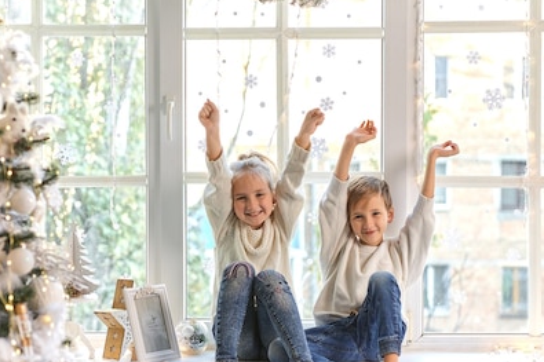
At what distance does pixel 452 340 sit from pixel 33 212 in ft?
4.81

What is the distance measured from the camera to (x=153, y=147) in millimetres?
3131

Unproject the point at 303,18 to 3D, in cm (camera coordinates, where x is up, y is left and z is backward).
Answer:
(47, -9, -313)

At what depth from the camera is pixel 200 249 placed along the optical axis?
10.3ft

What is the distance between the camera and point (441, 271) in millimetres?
3136

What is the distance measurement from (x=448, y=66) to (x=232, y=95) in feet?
2.07

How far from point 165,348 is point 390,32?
110cm

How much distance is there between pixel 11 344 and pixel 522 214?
5.36ft

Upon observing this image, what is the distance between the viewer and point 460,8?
3123mm

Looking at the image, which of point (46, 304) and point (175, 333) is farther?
point (175, 333)

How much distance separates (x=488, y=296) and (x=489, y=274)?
0.21 ft

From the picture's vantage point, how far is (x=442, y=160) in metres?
3.12

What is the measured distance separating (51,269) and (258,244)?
929 mm

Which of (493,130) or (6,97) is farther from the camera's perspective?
(493,130)

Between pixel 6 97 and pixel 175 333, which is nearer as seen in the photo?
pixel 6 97

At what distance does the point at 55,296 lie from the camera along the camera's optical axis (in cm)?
210

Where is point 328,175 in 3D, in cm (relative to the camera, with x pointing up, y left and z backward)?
(2, -16, -310)

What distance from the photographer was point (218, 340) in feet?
9.04

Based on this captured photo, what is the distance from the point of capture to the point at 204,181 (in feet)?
10.3

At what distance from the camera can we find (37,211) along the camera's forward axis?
210 cm

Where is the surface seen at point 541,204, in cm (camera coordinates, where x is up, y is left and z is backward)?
(-7, -77, -309)
